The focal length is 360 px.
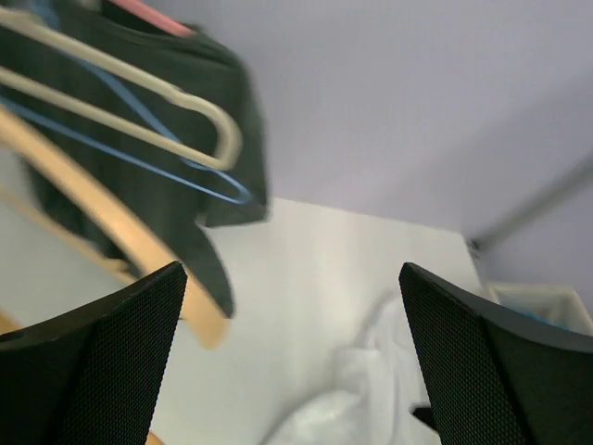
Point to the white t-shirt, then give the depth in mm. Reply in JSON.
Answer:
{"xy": [372, 390], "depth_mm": 614}

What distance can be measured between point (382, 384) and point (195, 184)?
0.465m

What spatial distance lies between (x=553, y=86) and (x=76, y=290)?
0.868m

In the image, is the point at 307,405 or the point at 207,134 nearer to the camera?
the point at 207,134

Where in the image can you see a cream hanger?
[145, 80]

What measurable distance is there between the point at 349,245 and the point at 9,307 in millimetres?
635

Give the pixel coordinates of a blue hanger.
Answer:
(175, 176)

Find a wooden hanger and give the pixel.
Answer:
[102,222]

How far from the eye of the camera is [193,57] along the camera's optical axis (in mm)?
346

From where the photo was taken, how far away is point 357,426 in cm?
60.7

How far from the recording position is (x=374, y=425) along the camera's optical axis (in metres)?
0.600

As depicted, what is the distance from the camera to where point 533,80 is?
1.969 feet

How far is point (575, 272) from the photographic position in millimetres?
798

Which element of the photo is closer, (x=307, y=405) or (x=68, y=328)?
(x=68, y=328)

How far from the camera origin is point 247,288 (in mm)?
687

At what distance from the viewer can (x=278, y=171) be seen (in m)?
0.759

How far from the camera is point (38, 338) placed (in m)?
0.072

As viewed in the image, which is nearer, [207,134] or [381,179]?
[207,134]

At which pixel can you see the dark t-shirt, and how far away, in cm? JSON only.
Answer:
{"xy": [185, 56], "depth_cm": 34.7}

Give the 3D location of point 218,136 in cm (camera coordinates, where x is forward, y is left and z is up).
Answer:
(40.7, 9.0, 10.0)

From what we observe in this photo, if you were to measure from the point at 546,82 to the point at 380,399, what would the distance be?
0.608m

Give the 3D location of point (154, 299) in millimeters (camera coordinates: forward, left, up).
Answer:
(117, 47, -24)
